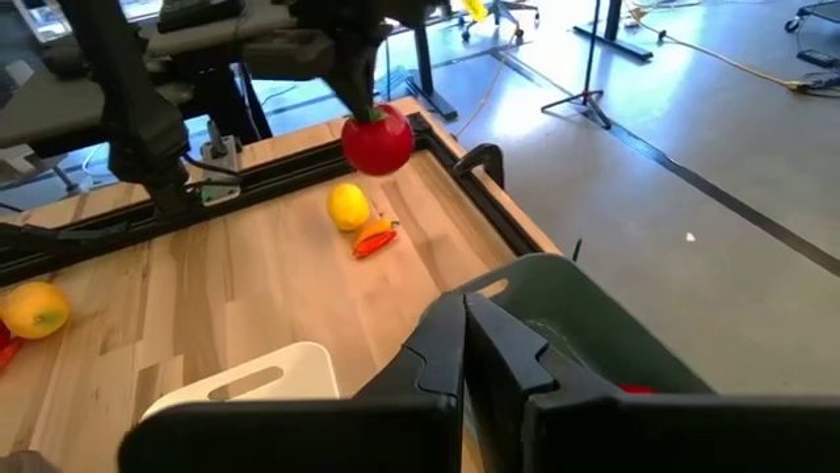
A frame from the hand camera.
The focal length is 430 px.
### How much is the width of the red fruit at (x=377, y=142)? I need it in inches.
About 2.6 inches.

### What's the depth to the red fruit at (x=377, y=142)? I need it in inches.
About 15.1 inches.

